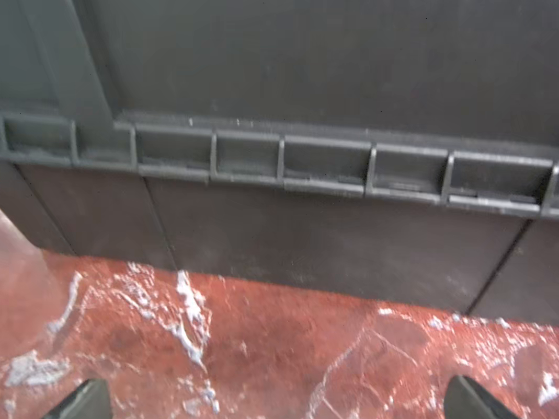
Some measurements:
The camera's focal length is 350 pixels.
[INFO] the point at (424, 143) distance from lens: 4.7 in
[INFO] sensor-to-point at (35, 69) distance: 5.1 in
[INFO] more remote of the point at (108, 20) and the point at (316, 277): the point at (316, 277)
[INFO] 3D dist the point at (108, 20) to the point at (316, 277): 5.8 in
[INFO] the point at (157, 243) camera depth: 7.8 in
